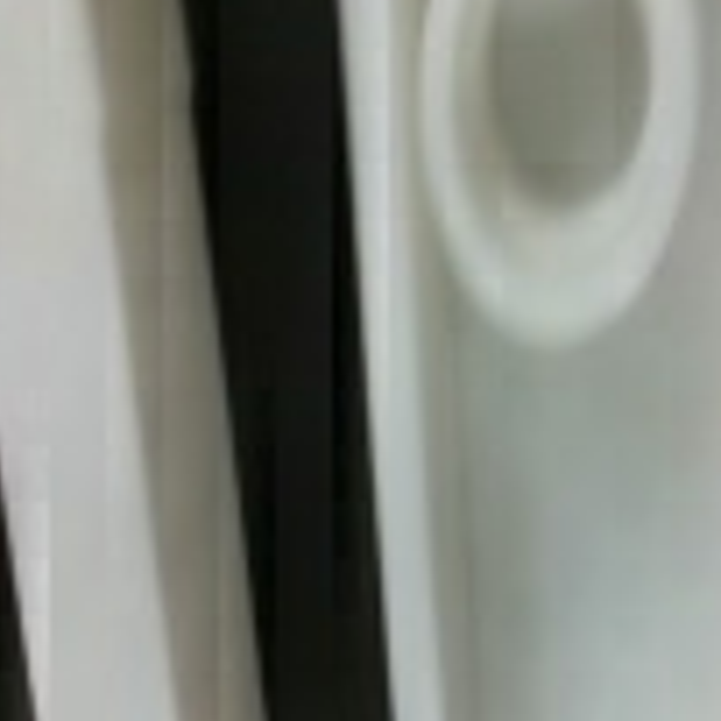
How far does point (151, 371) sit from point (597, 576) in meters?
0.066

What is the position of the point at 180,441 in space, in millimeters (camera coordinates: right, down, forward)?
(-25, 6, 159)

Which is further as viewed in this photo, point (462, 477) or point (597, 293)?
point (462, 477)

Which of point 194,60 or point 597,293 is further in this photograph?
point 194,60

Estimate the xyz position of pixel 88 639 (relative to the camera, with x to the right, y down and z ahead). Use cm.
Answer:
(-3.6, 2.1, 15.3)

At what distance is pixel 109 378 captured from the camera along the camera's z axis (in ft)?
0.486

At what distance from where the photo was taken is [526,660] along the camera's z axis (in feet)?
0.547

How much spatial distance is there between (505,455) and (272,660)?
4.3cm

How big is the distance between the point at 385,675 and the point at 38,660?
5.1 centimetres

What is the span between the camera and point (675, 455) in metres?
0.157

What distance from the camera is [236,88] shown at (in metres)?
0.168

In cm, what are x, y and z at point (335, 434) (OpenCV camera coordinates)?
(-0.4, 0.6, 17.1)

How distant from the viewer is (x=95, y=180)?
145mm

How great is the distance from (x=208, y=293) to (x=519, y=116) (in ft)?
0.161

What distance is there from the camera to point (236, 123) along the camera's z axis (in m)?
0.169

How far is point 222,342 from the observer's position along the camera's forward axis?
0.567 feet

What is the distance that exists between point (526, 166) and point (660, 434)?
2.9 cm

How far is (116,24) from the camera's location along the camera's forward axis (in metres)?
0.149

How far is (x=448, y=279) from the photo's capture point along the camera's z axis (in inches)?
6.35

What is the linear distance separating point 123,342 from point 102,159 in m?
0.013

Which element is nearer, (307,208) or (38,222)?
(38,222)
